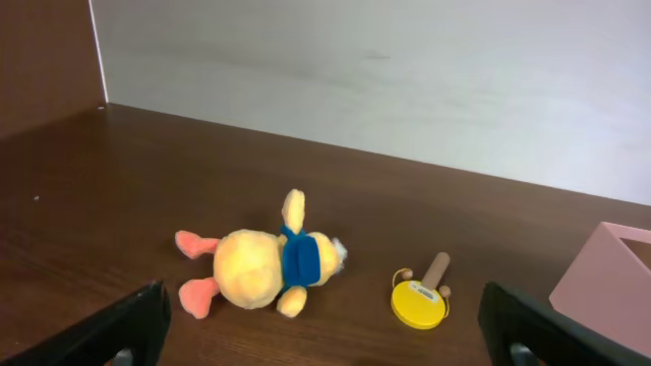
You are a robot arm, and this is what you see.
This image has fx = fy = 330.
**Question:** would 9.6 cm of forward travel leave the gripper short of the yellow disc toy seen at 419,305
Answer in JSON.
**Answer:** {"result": true}

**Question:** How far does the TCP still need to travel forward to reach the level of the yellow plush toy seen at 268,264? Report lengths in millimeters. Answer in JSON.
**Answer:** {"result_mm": 143}

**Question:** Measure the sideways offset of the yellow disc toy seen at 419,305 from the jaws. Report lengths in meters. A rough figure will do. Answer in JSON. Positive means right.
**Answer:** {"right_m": 0.09}

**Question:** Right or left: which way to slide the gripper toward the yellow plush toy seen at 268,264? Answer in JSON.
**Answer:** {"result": "left"}

